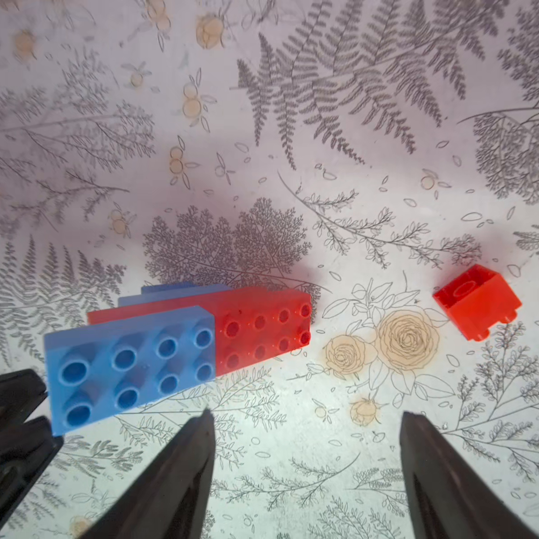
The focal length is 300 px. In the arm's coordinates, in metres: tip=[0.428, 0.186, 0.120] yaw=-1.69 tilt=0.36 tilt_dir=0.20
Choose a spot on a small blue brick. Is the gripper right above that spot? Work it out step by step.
Small blue brick: pixel (117, 365)
Spot straight below the gripper: (332, 327)
Offset right in the image ~ -0.079 m
Offset up in the image ~ 0.012 m, after correcting for the viewing angle (in raw pixels, the point is below the landing spot)
Image right, in the arm's axes = (cos(yaw), sin(yaw)) = (cos(-1.69), sin(-1.69)) = (-0.119, -0.993)
Image up, in the arm's axes = (-sin(yaw), cos(yaw)) = (0.993, -0.119)
Move = offset right * image right + offset up * image up = -0.079 * (-0.119, -0.993) + 0.012 * (0.993, -0.119) = (0.021, 0.077) m
Goal = tip + move = (0.428, 0.186) + (0.021, 0.077) = (0.449, 0.263) m
Length of the move = sqrt(0.021**2 + 0.077**2) = 0.080 m
Lined up (within 0.02 m)? 0.080 >= 0.02, so no
